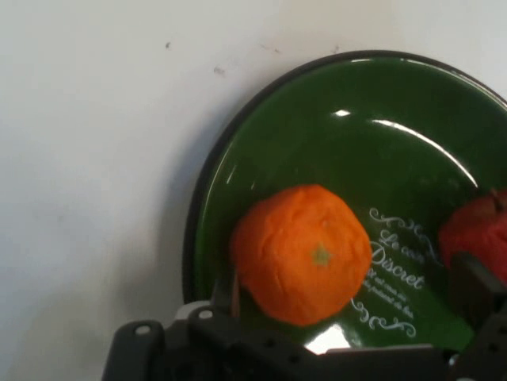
What's the range from the camera to the green plate at [261, 142]? If it isn't there, say absent.
approx. 24.8 cm
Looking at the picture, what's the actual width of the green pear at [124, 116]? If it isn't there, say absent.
absent
Can you see an orange fruit?
yes
